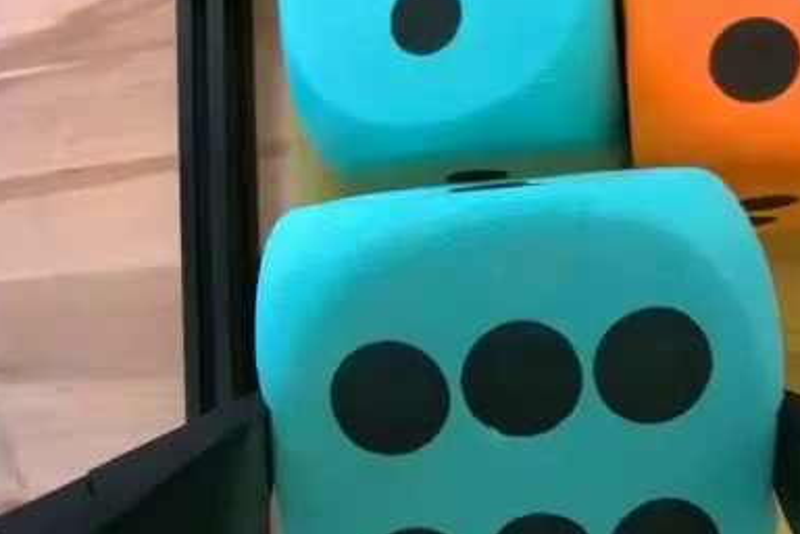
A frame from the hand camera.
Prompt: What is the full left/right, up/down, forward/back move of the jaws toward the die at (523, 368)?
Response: 1 mm to the left, 12 mm up, 7 mm back

